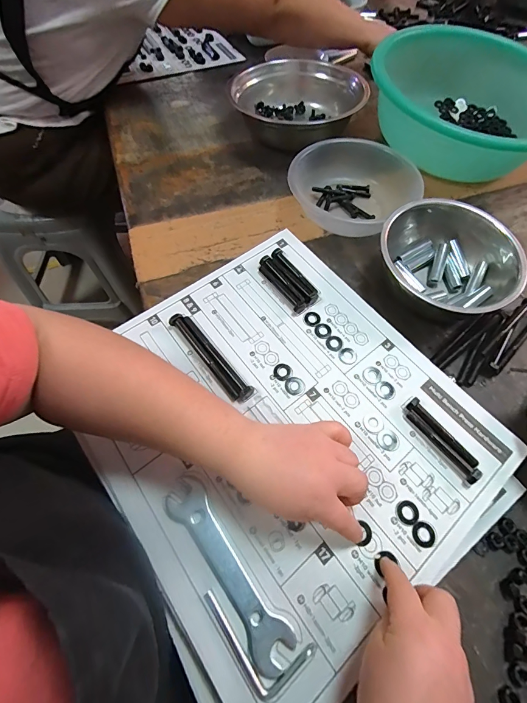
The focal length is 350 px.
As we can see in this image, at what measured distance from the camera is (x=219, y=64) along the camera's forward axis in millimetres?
800

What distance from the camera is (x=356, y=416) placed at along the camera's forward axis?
1.222 feet

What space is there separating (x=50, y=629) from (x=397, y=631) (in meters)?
0.20

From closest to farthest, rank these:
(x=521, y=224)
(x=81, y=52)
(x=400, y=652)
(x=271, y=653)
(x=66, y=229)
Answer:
(x=400, y=652) → (x=271, y=653) → (x=521, y=224) → (x=81, y=52) → (x=66, y=229)

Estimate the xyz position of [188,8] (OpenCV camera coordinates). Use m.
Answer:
(-0.134, -0.620, 0.570)

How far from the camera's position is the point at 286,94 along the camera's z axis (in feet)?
2.13

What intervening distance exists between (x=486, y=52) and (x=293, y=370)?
0.70 m

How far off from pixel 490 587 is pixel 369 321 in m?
0.27

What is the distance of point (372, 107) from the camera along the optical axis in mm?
642

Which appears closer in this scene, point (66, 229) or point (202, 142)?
point (202, 142)

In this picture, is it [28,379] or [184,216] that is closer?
[28,379]

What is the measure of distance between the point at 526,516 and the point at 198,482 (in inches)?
12.39

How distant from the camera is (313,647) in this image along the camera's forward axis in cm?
29.2

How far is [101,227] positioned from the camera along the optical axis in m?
0.96

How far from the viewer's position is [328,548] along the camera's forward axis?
0.32 metres

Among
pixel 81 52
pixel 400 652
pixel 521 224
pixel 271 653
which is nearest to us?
pixel 400 652

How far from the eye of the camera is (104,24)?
22.14 inches

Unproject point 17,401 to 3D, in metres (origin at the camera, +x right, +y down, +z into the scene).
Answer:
(-0.168, 0.031, 0.256)

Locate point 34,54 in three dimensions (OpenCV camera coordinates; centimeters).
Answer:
(-40.3, -52.8, 58.1)

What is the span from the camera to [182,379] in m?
0.30

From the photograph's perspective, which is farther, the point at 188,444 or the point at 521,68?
the point at 521,68

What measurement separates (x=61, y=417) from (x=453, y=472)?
1.147 feet

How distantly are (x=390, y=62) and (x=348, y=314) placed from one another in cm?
54.4
